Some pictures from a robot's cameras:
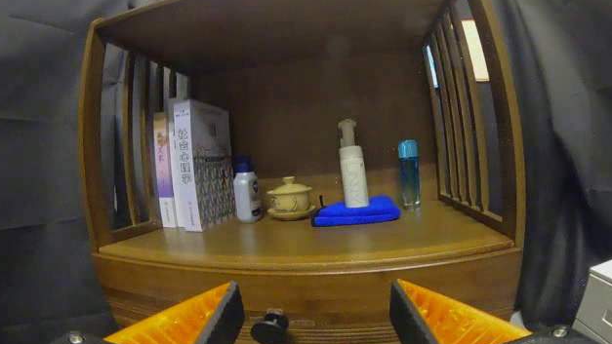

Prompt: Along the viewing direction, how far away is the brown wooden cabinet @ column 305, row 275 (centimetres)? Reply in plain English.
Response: The brown wooden cabinet @ column 305, row 275 appears at a camera distance of 31.6 cm.

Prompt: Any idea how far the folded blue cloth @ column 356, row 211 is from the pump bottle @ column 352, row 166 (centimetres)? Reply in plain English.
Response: As the crow flies, the folded blue cloth @ column 356, row 211 to the pump bottle @ column 352, row 166 is 11.6 cm.

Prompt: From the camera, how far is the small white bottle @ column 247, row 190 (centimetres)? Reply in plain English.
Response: The small white bottle @ column 247, row 190 appears at a camera distance of 55.5 cm.

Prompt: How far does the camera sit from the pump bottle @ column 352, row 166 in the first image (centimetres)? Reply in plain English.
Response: The distance from the camera to the pump bottle @ column 352, row 166 in the first image comes out to 57.5 cm.

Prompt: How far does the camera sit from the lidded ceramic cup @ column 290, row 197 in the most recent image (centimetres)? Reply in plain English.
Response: Judging by eye, the lidded ceramic cup @ column 290, row 197 in the most recent image is 54.9 cm from the camera.

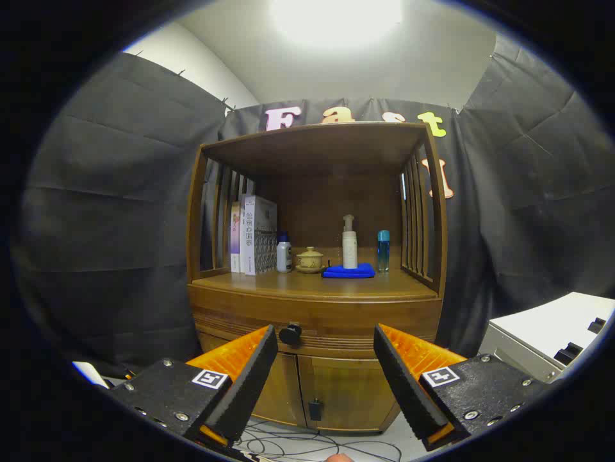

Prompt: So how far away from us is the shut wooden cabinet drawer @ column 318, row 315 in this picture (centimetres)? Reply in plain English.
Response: The shut wooden cabinet drawer @ column 318, row 315 is at a depth of 34.9 cm.

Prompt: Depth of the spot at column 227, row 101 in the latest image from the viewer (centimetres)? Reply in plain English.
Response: Along the camera's viewing axis, the spot at column 227, row 101 in the latest image is 137.6 cm out.

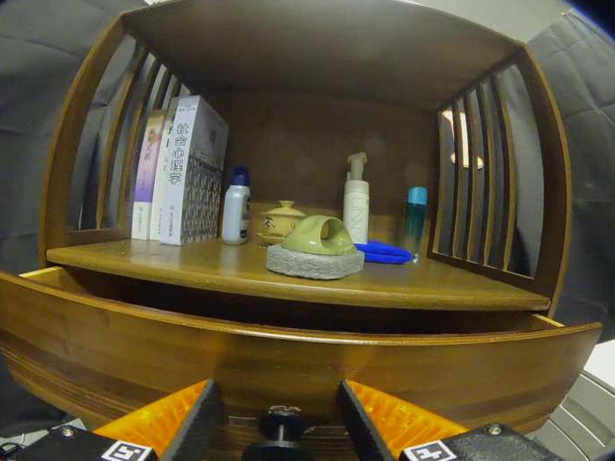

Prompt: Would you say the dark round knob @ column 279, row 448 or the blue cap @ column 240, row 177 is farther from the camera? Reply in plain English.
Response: Looking at the dark round knob @ column 279, row 448 and the blue cap @ column 240, row 177, the one further back is the blue cap.

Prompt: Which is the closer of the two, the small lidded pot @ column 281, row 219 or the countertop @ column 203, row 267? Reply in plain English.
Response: Of the small lidded pot @ column 281, row 219 and the countertop @ column 203, row 267, the shallower in depth is the countertop.

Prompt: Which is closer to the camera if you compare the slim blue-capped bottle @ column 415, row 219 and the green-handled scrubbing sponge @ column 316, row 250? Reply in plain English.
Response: Between the slim blue-capped bottle @ column 415, row 219 and the green-handled scrubbing sponge @ column 316, row 250, the one more in the foreground is the green-handled scrubbing sponge.

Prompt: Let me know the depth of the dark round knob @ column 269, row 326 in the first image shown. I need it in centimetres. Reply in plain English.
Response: The dark round knob @ column 269, row 326 in the first image shown is at a depth of 29.4 cm.

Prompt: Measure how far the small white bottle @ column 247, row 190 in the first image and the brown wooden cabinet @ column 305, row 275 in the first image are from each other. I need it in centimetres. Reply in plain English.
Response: Straight-line distance, the small white bottle @ column 247, row 190 in the first image to the brown wooden cabinet @ column 305, row 275 in the first image: 27.4 cm.

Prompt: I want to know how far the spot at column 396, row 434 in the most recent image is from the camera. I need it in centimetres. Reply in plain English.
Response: Looking through the camera, the spot at column 396, row 434 in the most recent image is about 7.8 cm away.

